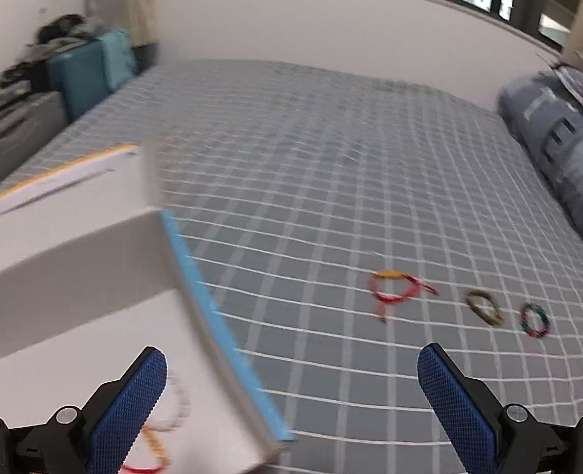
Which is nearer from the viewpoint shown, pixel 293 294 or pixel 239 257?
pixel 293 294

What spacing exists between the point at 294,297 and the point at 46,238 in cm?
39.9

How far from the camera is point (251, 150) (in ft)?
2.145

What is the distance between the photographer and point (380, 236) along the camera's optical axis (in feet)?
1.530

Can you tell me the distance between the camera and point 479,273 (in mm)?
419

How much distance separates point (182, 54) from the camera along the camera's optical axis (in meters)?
1.095

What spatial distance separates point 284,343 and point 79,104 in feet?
3.369

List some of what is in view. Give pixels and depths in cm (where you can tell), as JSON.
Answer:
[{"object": "white box", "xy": [54, 297], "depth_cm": 25.1}, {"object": "red cord bracelet", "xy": [146, 468]}, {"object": "white bead bracelet", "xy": [179, 407]}, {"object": "brown bead bracelet", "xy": [486, 308]}, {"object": "multicoloured bead bracelet", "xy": [534, 320]}]

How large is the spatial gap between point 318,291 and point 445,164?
0.551 meters

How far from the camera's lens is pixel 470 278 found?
0.411 m

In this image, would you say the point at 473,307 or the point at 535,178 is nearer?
the point at 473,307

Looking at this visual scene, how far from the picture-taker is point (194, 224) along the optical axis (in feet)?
1.462

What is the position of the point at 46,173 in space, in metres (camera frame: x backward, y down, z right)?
(-0.382, -0.112, -0.391)

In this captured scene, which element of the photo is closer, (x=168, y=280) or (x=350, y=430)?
(x=350, y=430)

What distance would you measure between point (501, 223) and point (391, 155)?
29.6 centimetres

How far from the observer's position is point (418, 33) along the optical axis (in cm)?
89.7

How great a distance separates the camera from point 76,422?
56 mm

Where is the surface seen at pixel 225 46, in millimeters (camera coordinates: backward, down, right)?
(-1058, -759, -258)
